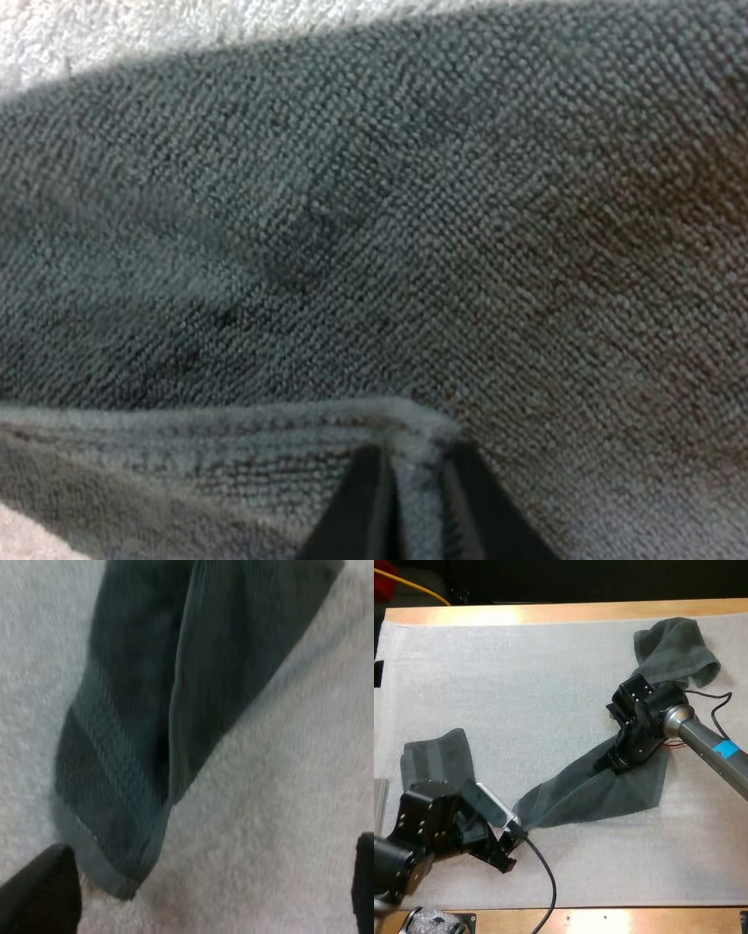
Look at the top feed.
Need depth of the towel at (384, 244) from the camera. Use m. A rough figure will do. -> That's 0.13 m.
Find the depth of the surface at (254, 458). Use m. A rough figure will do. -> Approximately 0.12 m.
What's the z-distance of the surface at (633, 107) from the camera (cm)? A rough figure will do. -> I'd estimate 12 cm.
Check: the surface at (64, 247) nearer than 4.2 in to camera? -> no
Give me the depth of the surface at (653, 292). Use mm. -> Approximately 125 mm.
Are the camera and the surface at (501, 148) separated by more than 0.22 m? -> no
